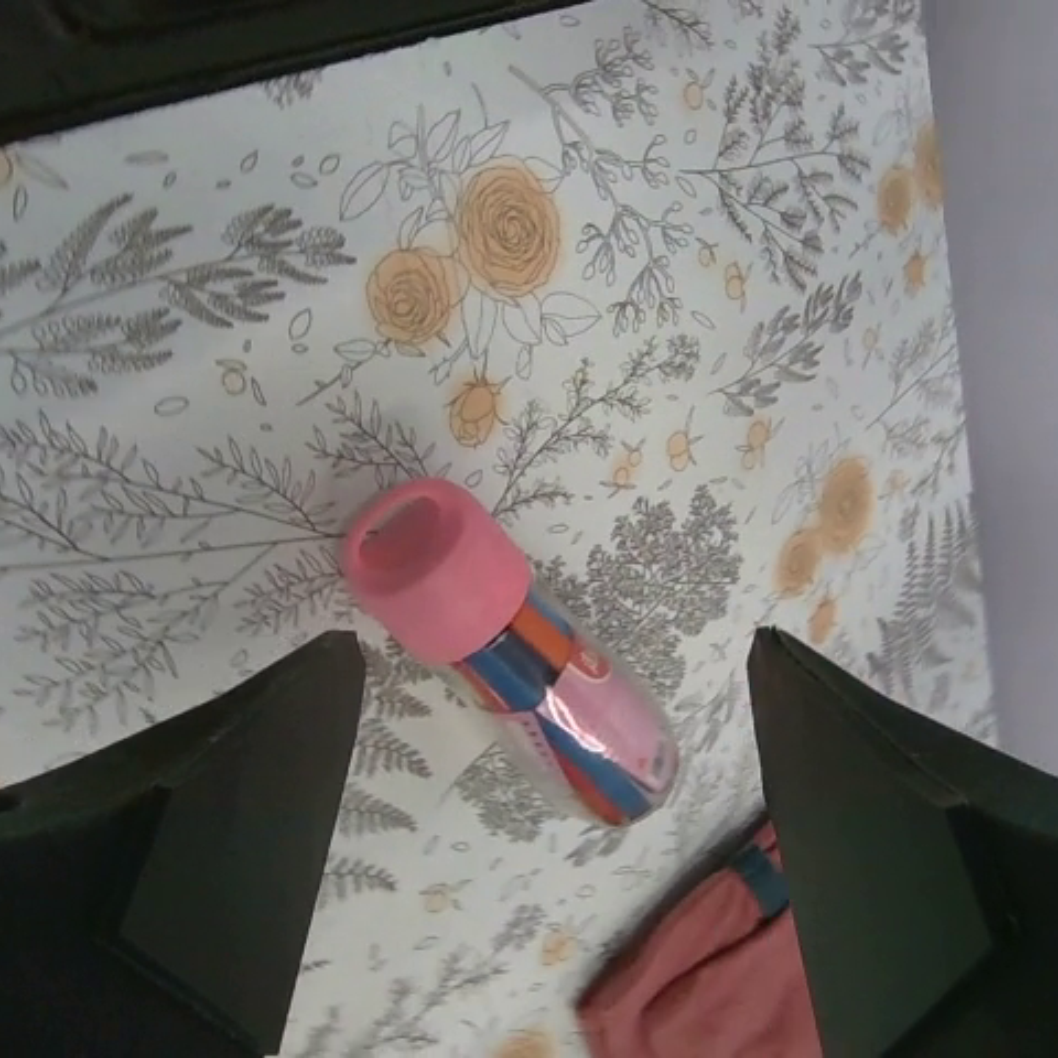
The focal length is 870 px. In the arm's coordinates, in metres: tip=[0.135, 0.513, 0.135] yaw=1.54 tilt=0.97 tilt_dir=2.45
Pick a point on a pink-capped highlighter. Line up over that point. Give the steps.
Pink-capped highlighter: pixel (439, 574)
Spot straight below the gripper: (279, 558)
Error right in the image ≈ 0.024 m
Error up in the image ≈ -0.001 m
Image right, in the arm's axes = (cos(yaw), sin(yaw)) = (cos(1.54), sin(1.54)) = (0.031, 1.000)
Image up, in the arm's axes = (-sin(yaw), cos(yaw)) = (-1.000, 0.031)
Move = error right × image right + error up × image up = 0.024 × (0.031, 1.000) + (-0.001) × (-1.000, 0.031) = (0.002, 0.024) m
Target = tip + move = (0.135, 0.513) + (0.002, 0.024) = (0.137, 0.537) m
Distance to move = √(0.002² + 0.024²) = 0.024 m
Lined up before moving (within 0.02 m)? 0.024 ≥ 0.02, so no
